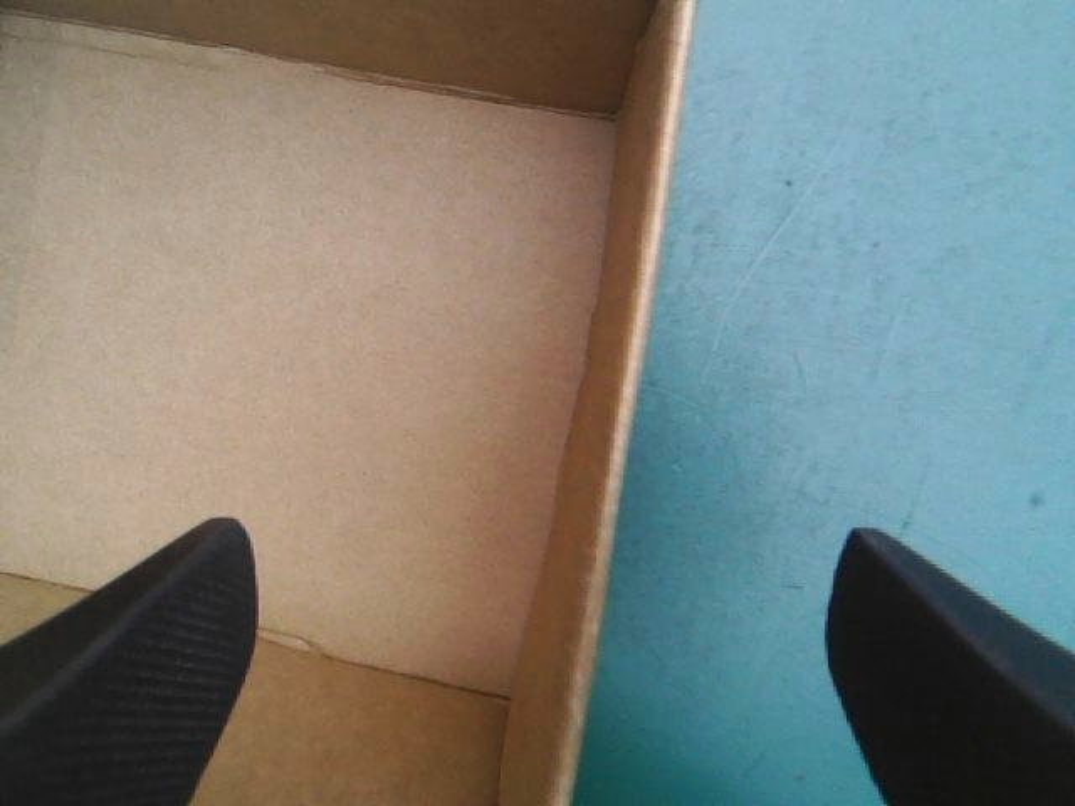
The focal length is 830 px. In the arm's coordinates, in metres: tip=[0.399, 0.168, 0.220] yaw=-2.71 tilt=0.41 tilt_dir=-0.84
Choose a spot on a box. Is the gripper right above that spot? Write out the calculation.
Box: at (330, 251)
Spot straight below the gripper: (591, 482)
Error right in the picture ≈ -0.084 m
Error up in the picture ≈ 0.069 m
Picture right, in the arm's axes = (cos(yaw), sin(yaw)) = (cos(-2.71), sin(-2.71)) = (-0.908, -0.418)
Picture up, in the arm's axes = (-sin(yaw), cos(yaw)) = (0.418, -0.908)
Move = error right × picture right + error up × picture up = -0.084 × (-0.908, -0.418) + 0.069 × (0.418, -0.908) = (0.105, -0.028) m
Target = tip + move = (0.399, 0.168) + (0.105, -0.028) = (0.504, 0.140) m
Length of the move = √(0.105² + (-0.028)²) = 0.109 m
Lined up (within 0.02 m)? 0.109 ≥ 0.02, so no
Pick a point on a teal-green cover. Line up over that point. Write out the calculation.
Teal-green cover: at (860, 361)
Spot straight below the gripper: (591, 482)
Error right in the picture ≈ 0.079 m
Error up in the picture ≈ 0.038 m
Picture right, in the arm's axes = (cos(yaw), sin(yaw)) = (cos(-2.71), sin(-2.71)) = (-0.908, -0.418)
Picture up, in the arm's axes = (-sin(yaw), cos(yaw)) = (0.418, -0.908)
Move = error right × picture right + error up × picture up = 0.079 × (-0.908, -0.418) + 0.038 × (0.418, -0.908) = (-0.056, -0.068) m
Target = tip + move = (0.399, 0.168) + (-0.056, -0.068) = (0.343, 0.100) m
Length of the move = √((-0.056)² + (-0.068)²) = 0.088 m
Lined up to begin with (within 0.02 m)? 0.088 ≥ 0.02, so no
